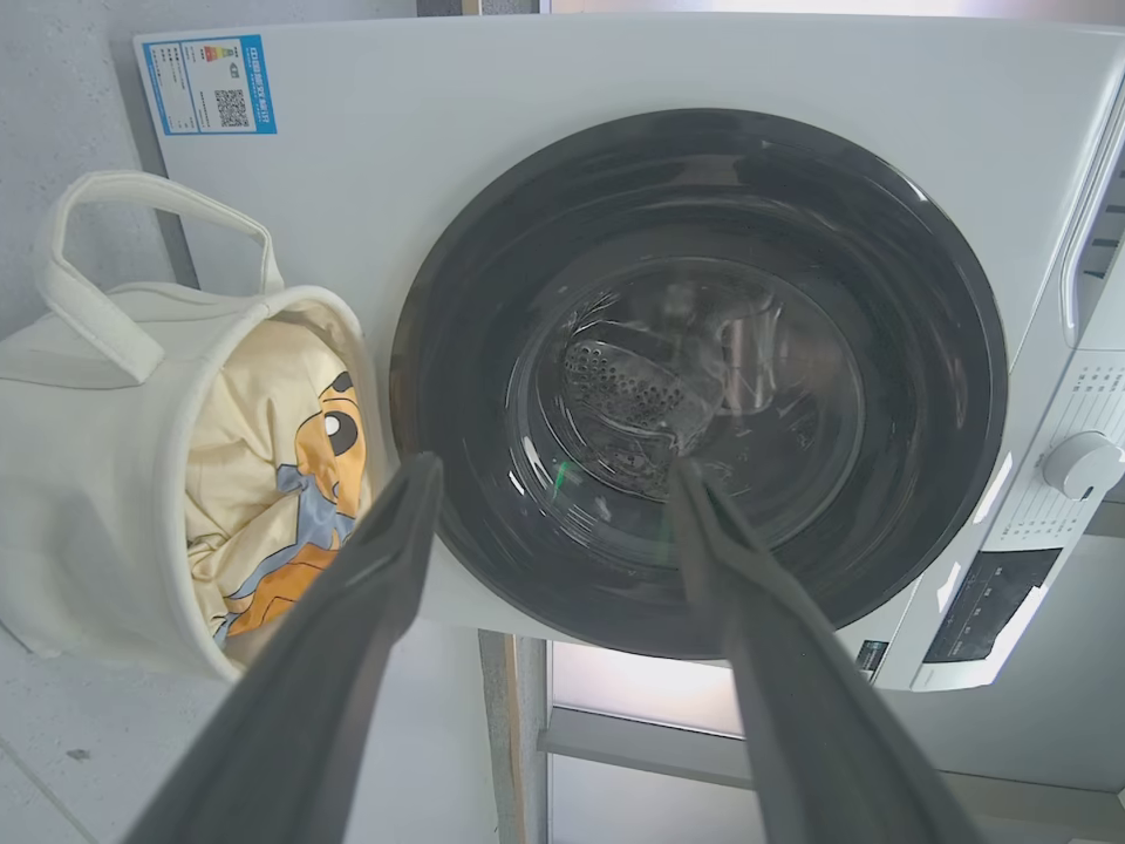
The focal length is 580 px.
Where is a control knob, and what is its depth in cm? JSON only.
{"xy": [1084, 464], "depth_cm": 45.6}
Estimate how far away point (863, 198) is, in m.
0.370
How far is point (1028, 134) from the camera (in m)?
0.352
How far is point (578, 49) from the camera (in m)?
0.396
